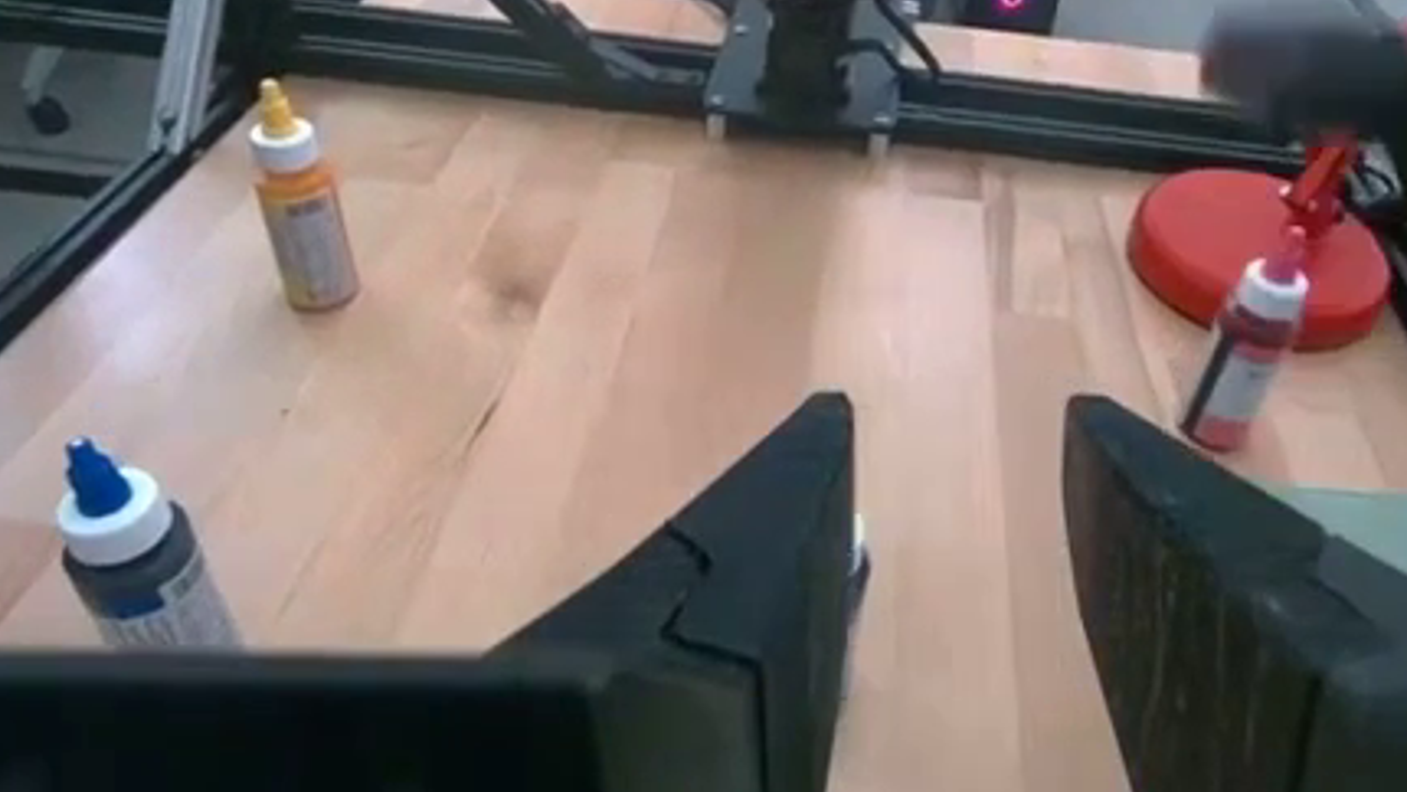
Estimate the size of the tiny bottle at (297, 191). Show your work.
Real size ≈ 11.6 cm
Edges: (269, 79), (326, 308)
Size in the image = sqrt((326 - 269)^2 + (308 - 79)^2) = 236 px
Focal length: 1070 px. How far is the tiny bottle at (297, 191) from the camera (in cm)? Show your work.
Depth = focal length * real size / size in the image = 1070 * 11.6 / 236 = 52.6 cm
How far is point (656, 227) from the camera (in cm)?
61.8
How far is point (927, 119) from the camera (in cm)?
71.4
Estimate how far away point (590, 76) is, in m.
0.707
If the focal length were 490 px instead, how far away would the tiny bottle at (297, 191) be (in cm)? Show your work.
Depth = focal length * real size / size in the image = 490 * 11.6 / 236 = 24.1 cm
